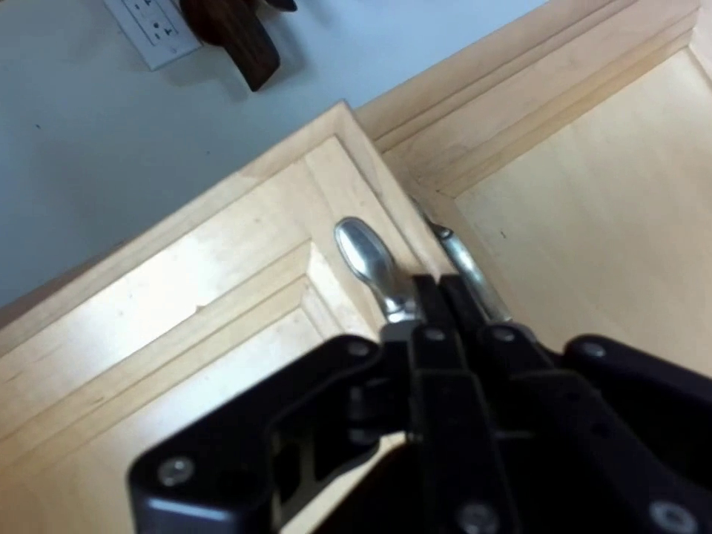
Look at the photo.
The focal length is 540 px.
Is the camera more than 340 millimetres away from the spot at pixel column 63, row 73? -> yes
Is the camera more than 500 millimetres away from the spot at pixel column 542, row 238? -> no
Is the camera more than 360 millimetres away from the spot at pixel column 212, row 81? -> yes
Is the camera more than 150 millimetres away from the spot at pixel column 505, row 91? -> yes
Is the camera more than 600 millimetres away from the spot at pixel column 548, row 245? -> no
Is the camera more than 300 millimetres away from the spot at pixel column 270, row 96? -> yes
